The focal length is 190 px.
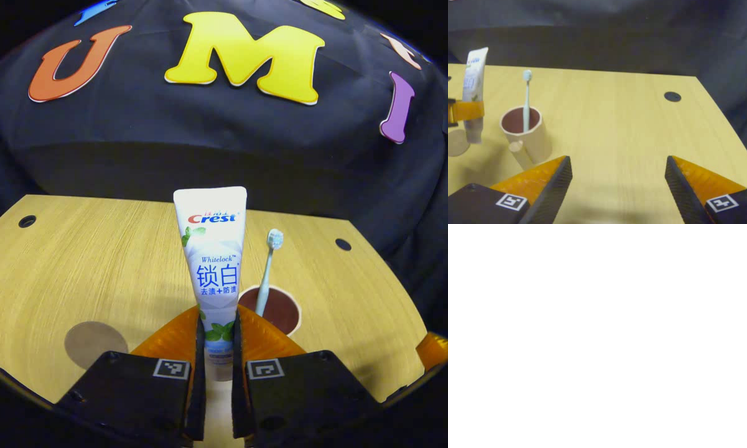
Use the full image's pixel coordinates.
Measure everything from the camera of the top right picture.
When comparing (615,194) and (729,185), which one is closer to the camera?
(729,185)

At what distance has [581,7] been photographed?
0.479 metres

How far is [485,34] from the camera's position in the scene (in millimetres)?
569

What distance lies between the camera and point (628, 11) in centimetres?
46.7

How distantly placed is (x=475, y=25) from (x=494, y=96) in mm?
376

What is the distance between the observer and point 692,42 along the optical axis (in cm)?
50.4

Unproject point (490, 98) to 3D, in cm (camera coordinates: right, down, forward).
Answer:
(-33.1, -3.3, 49.6)

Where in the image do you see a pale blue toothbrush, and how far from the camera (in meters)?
[526, 108], 0.315 meters

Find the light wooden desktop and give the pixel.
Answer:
[617, 123]

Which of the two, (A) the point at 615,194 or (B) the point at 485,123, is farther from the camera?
(B) the point at 485,123

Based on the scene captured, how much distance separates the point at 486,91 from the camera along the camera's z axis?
1.712ft

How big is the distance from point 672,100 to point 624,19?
1.043 feet

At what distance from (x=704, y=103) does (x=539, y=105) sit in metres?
0.477

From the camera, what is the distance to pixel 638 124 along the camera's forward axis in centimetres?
43.0

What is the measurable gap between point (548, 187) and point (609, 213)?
0.677 feet

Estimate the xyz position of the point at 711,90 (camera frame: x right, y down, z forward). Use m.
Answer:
(0.441, -0.080, 0.606)

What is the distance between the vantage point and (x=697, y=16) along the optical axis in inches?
17.09

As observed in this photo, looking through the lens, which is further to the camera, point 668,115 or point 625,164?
point 668,115

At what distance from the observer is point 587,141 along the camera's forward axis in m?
0.389
